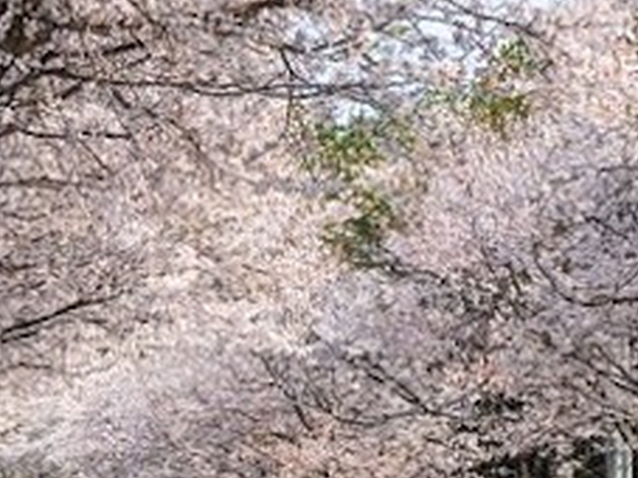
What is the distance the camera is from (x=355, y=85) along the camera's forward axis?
11060 millimetres

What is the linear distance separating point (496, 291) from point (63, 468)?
51.7 meters

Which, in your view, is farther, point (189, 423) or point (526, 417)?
point (189, 423)

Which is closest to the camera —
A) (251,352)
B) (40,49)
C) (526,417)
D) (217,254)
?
(40,49)

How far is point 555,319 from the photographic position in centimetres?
2630

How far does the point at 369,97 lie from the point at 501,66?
25.3 inches

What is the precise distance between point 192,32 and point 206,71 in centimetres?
107

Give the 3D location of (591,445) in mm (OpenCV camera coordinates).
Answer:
(4569, 3462, 39418)

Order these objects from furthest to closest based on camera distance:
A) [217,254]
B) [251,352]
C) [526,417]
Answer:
[251,352], [526,417], [217,254]

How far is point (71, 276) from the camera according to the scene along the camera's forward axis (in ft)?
64.3

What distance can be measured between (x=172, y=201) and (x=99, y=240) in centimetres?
110

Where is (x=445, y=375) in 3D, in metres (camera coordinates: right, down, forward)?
(2.06, 2.22, 38.37)

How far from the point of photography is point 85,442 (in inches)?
2706

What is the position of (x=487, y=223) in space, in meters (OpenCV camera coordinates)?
(2.12, -0.19, 29.60)

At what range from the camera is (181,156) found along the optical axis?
16378 millimetres

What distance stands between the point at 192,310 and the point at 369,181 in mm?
14784

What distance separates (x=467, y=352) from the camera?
38200 mm

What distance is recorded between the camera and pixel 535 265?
26.1m

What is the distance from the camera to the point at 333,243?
43.5 metres

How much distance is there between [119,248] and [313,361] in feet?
73.9

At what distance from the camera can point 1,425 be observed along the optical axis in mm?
46082
